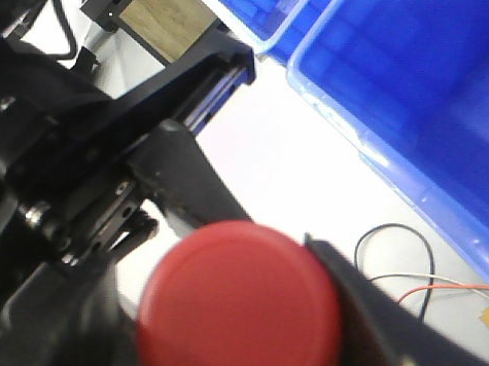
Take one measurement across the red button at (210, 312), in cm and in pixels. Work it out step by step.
Actual span ≈ 3.6 cm
Endpoints: (139, 312), (339, 312)
Span in pixels = 339 - 139 = 200 px
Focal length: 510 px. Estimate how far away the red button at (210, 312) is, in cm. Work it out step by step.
Depth = focal length · actual span / span in pixels = 510 · 3.6 / 200 = 9.2 cm
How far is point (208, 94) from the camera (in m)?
0.185
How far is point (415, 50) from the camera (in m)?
0.463
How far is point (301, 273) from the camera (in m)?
0.093
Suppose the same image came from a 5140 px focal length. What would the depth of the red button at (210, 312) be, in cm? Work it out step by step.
Depth = focal length · actual span / span in pixels = 5140 · 3.6 / 200 = 92.5 cm
